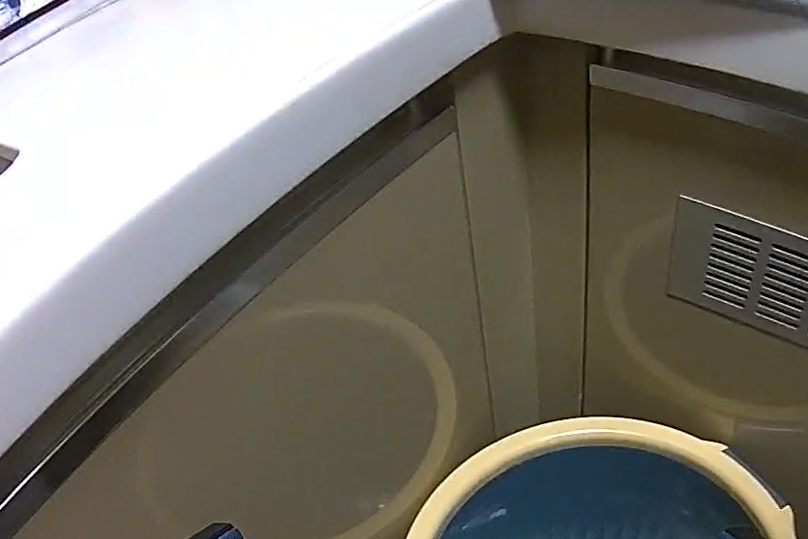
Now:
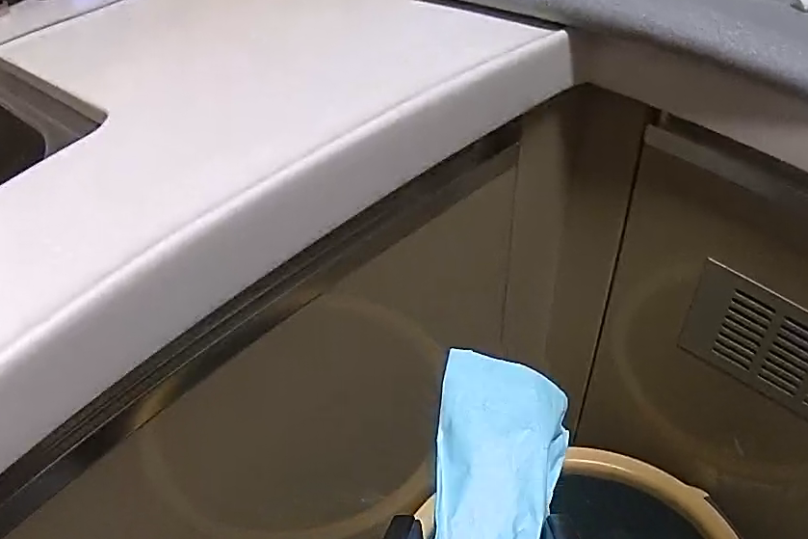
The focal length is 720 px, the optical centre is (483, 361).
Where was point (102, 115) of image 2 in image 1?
[13, 153]
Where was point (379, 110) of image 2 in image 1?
[282, 92]
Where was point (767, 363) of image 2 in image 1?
[762, 298]
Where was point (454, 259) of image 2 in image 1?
[405, 239]
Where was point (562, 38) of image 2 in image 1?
out of view
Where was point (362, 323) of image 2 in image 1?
[312, 320]
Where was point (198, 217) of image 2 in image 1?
[97, 234]
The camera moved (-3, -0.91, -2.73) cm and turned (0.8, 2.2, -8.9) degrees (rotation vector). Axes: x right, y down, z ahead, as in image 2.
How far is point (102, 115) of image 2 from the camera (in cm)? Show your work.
Match in image 1: (13, 153)
Lens distortion: too large to triangulate
Depth ≈ 31.0 cm
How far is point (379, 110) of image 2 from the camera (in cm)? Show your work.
Match in image 1: (282, 92)
Lens distortion: too large to triangulate
Depth ≈ 30.1 cm
